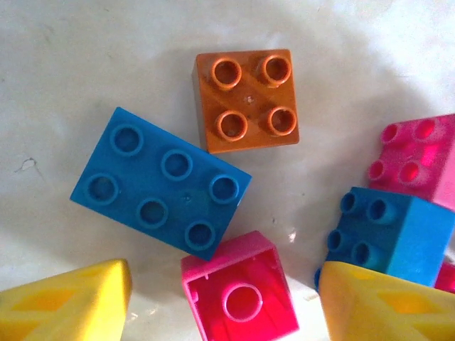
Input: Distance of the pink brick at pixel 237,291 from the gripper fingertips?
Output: The gap is 0.7 cm.
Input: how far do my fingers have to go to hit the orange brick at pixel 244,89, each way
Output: Estimate: 0.6 cm right, 5.7 cm up and 2.2 cm forward.
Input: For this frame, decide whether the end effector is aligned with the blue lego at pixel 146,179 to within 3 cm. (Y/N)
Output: N.
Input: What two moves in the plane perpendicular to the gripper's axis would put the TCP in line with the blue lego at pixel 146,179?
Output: In the gripper frame, pointing the fingers straight at the blue lego at pixel 146,179 calls for a shift of 2.4 cm left and 3.3 cm up.
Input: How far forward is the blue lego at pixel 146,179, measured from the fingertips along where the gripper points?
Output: 0.6 cm.
